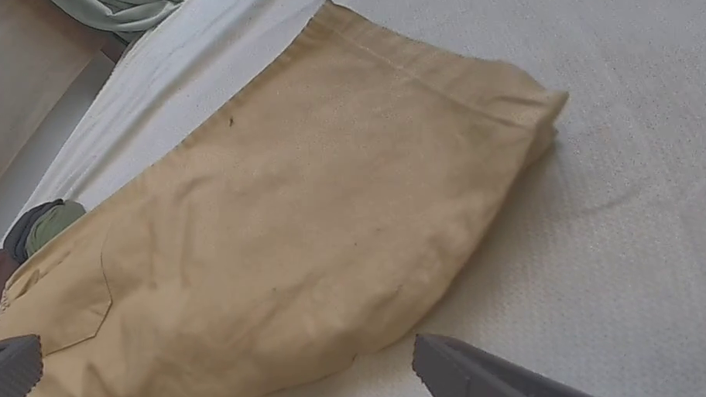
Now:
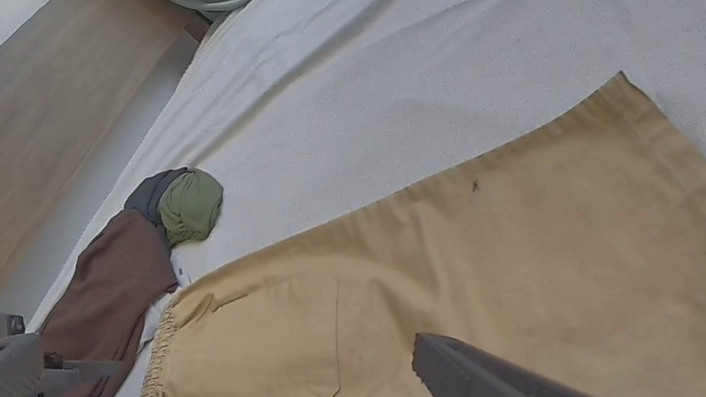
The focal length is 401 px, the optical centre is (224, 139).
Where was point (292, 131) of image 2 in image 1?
[159, 152]
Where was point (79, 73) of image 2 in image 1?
out of view
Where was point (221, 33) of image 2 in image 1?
[134, 54]
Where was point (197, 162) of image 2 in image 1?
[78, 192]
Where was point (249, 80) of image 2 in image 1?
[140, 98]
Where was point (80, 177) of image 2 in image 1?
out of view
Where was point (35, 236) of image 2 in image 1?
out of view
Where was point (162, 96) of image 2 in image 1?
[74, 123]
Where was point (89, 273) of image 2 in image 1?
out of view
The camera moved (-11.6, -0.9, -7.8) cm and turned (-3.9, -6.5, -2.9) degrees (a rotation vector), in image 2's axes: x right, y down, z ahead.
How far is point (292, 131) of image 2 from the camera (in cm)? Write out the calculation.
Match in image 1: (159, 152)
Lens distortion: small
With the camera's turn undone = (159, 152) rotated by (3.9, 6.5, 2.9) degrees = (205, 123)
Parallax in x = 205 - 292 = -87 px
Pixels from centre = 205 - 224 = -19 px
Depth = (focal length × move right - pixels from centre × move ahead) / parallax = (401 × (-11.6) - (-19) × (-7.8)) / (-87) = (-4651.6 - 148.2) / (-87) = -4799.8 / (-87) = 55.2 cm
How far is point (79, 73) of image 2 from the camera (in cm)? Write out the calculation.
Match in image 1: out of view, so can't triangulate
Estimated depth ≈ 114.4 cm
